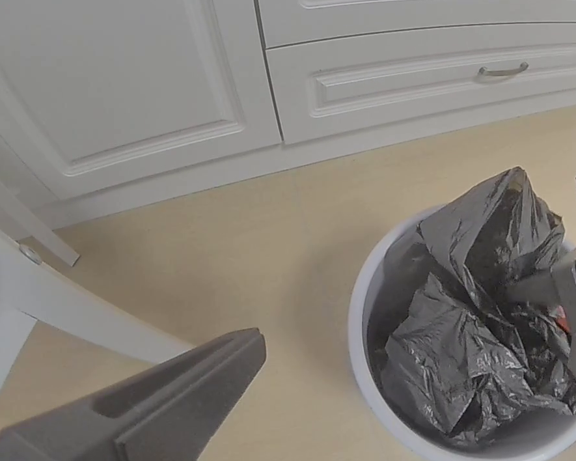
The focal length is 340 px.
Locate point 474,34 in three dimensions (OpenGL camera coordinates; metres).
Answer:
(0.266, 0.298, -0.400)

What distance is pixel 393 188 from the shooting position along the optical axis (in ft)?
1.90

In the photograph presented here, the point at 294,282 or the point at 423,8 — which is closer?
the point at 423,8

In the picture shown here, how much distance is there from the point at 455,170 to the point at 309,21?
384 millimetres

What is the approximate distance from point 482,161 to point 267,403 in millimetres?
557

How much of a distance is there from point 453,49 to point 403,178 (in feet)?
0.81

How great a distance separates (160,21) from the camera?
0.35 metres

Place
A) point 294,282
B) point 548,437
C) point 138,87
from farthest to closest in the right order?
point 294,282 → point 138,87 → point 548,437

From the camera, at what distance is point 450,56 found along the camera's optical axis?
1.439 feet

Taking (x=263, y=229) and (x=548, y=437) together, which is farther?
(x=263, y=229)

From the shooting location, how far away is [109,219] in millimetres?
648

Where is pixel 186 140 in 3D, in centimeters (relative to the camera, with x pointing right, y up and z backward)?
(-15.9, 13.0, -52.3)

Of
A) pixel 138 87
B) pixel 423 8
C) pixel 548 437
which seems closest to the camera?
pixel 548 437

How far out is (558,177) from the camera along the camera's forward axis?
0.52m

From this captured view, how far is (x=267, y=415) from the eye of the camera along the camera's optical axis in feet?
1.49

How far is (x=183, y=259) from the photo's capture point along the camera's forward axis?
587 mm

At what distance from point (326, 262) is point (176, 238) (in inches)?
10.34

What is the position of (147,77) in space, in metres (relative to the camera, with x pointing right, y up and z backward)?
(-0.189, 0.182, -0.413)

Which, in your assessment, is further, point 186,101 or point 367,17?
point 186,101

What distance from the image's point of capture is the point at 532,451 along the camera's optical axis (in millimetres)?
178

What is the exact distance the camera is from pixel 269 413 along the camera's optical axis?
45.6 centimetres

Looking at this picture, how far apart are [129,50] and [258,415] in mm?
479

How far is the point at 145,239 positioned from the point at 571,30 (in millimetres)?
858
